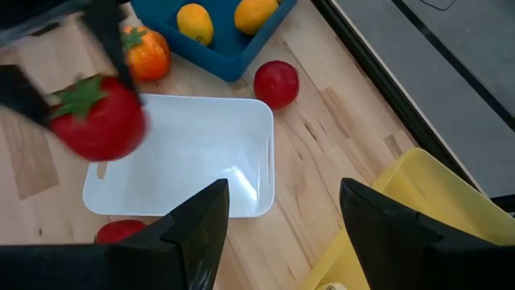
Is the target, the white tray @ 208,143, left or right of where the fingers are?
Left.

how much to nudge the hand left or right for the translucent yellow tray @ 417,182
Right: 8.8 inches.

How far ahead of your fingertips is the translucent yellow tray @ 417,182, counting only the way the gripper faces?
About 9.7 inches.

To center the gripper on the red fruit @ 121,229, go left or right?
Left.

